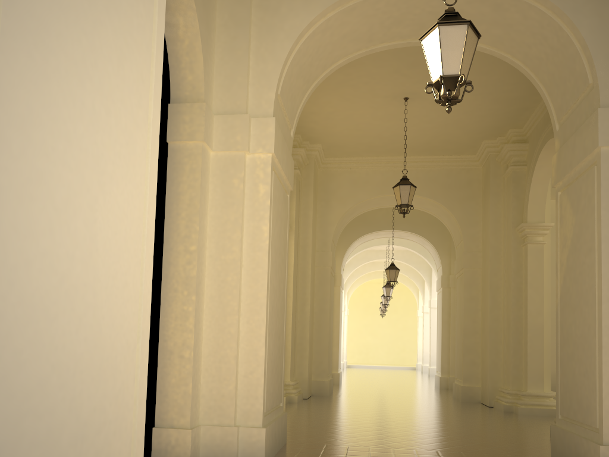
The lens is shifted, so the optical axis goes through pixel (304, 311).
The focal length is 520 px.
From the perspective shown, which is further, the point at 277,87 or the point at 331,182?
the point at 331,182

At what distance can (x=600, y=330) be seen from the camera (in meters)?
5.50

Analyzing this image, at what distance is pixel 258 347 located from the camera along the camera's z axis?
19.5 feet

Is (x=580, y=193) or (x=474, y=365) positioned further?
(x=474, y=365)

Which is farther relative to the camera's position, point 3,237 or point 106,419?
point 106,419

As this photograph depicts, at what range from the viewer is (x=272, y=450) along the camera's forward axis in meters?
6.25

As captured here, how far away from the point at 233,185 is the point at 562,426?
5.02m

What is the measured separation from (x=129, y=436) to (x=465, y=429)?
7.40 meters

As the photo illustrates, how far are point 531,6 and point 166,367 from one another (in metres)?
5.84

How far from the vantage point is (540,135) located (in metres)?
11.2

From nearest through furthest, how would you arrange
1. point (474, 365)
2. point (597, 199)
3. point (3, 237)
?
1. point (3, 237)
2. point (597, 199)
3. point (474, 365)

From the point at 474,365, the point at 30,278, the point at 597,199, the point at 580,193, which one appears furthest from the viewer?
the point at 474,365

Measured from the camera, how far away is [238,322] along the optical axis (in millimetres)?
5917

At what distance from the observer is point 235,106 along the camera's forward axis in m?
6.07

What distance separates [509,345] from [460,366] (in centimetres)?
234

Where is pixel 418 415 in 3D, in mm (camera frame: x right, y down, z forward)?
(2368, 2138, 10772)

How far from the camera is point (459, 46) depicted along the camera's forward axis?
415 cm

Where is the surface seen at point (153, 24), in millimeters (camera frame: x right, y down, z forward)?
(-837, -1586, 2880)

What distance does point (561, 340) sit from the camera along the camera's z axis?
6660 millimetres

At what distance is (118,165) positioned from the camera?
2482 mm

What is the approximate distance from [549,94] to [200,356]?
18.5 feet

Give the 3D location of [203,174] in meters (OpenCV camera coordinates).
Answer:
(-1.13, -1.53, 5.84)

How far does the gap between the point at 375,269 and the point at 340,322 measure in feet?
42.9
